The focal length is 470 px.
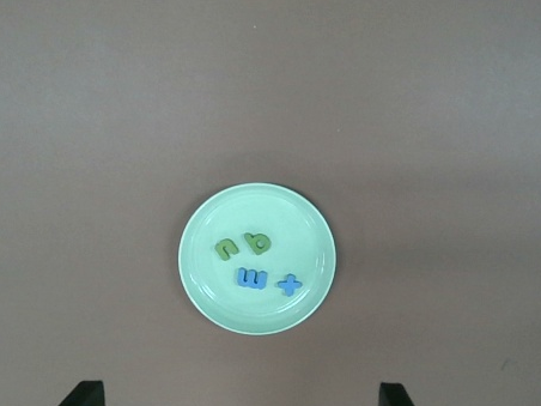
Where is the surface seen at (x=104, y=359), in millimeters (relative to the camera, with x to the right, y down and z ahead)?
(-230, 217, 627)

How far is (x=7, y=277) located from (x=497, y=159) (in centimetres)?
66.2

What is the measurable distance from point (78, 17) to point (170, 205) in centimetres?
24.8

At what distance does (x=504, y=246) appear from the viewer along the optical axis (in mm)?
621

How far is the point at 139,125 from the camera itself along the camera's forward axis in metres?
0.585

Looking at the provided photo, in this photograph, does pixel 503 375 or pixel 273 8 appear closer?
pixel 273 8

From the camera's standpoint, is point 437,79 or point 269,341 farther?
point 269,341

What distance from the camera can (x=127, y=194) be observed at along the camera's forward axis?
1.959 feet

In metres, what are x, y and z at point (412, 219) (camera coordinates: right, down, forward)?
(0.187, 0.023, 0.612)

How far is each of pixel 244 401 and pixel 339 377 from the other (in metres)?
0.139

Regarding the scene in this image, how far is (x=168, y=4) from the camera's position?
1.860ft

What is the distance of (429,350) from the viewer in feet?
2.092

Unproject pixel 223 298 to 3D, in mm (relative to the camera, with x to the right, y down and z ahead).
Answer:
(-63, 128, 613)

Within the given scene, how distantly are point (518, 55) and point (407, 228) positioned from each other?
9.96 inches

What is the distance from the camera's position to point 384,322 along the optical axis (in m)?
0.630

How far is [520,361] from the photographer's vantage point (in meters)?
0.644

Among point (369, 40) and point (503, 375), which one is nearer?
point (369, 40)

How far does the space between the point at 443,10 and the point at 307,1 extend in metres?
0.167

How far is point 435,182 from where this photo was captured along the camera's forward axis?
0.607 metres

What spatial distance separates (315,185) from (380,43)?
0.621 feet

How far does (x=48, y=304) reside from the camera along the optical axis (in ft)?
2.016
